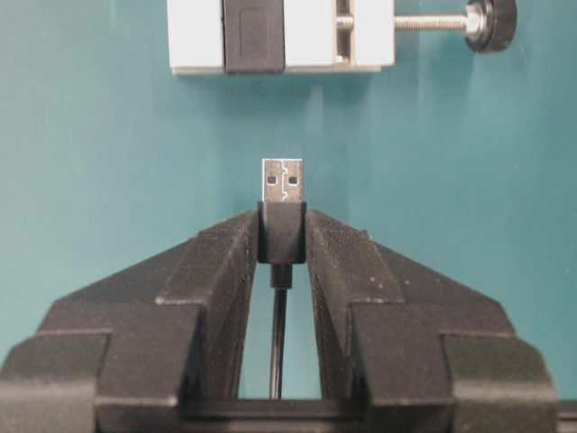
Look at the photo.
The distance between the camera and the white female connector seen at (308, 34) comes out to 15.9 centimeters.
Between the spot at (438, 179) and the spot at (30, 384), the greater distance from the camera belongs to the spot at (438, 179).
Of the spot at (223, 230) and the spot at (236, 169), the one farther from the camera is the spot at (236, 169).
